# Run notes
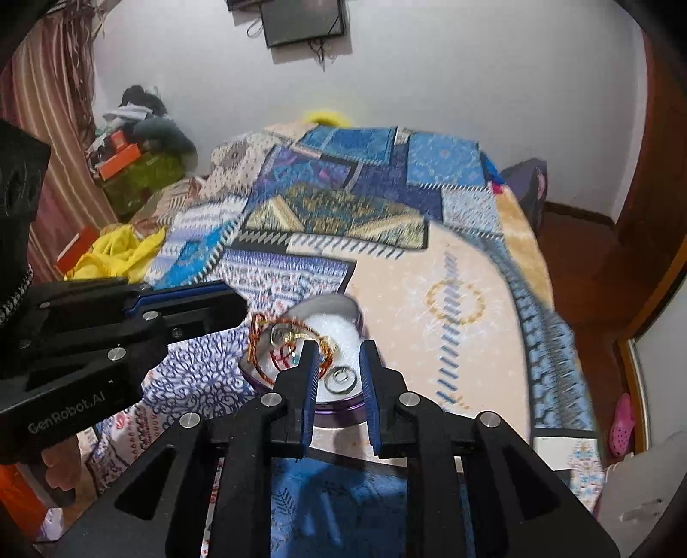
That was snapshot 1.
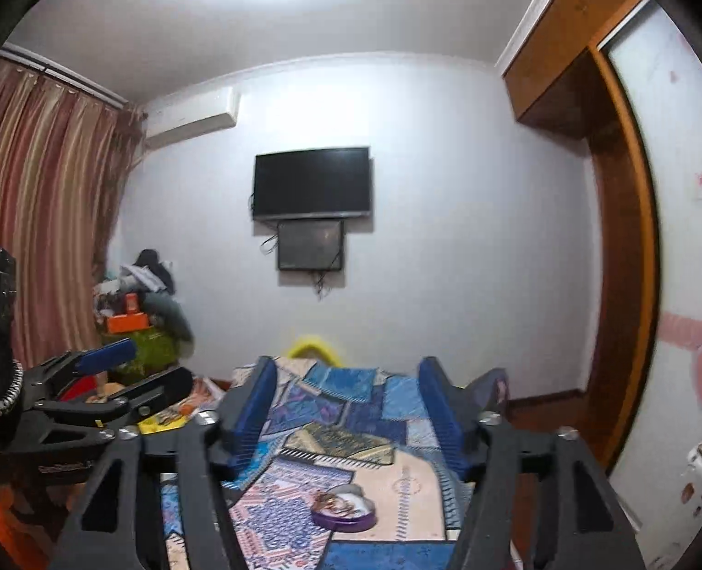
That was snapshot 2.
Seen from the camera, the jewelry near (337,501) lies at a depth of 0.37 m.
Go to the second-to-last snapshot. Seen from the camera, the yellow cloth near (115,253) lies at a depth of 0.53 m.
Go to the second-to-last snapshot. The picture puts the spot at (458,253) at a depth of 0.27 m.
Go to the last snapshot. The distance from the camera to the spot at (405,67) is 1.57 m.
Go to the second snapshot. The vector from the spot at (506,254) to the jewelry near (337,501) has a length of 1.70 m.
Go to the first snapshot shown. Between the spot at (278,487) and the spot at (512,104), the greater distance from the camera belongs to the spot at (512,104).
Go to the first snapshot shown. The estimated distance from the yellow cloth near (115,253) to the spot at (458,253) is 0.77 m.
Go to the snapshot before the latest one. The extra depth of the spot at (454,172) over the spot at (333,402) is 0.40 m.
